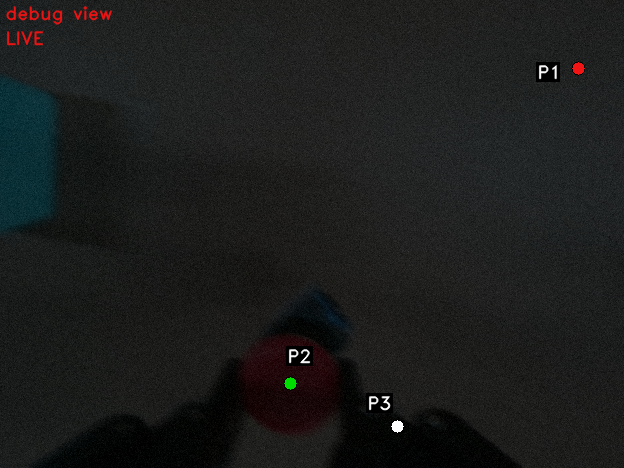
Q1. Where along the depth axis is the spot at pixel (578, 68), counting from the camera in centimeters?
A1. approx. 24.7 centimetres

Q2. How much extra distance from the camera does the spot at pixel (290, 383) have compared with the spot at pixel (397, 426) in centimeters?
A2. approx. 2.1 centimetres

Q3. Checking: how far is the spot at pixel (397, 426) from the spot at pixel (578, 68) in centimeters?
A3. approx. 26.0 centimetres

